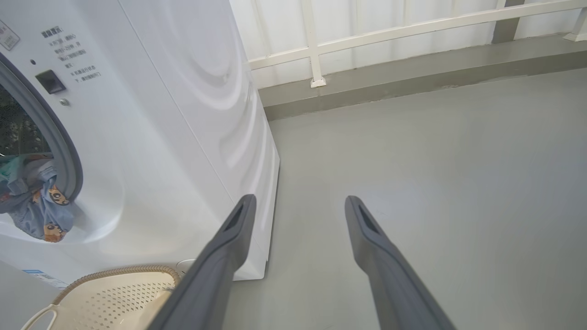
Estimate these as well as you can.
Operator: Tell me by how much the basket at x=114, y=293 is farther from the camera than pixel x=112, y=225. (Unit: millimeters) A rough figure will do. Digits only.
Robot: 91
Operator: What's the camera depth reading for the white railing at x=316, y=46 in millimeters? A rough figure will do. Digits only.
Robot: 912
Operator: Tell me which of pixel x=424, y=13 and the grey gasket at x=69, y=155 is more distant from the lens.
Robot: pixel x=424, y=13
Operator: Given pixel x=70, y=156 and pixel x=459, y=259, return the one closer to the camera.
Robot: pixel x=70, y=156
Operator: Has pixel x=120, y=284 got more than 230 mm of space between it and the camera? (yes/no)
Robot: Yes.
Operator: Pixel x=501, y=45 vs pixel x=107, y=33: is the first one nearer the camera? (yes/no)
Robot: No.
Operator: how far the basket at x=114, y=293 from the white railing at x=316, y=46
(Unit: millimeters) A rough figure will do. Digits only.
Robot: 1004
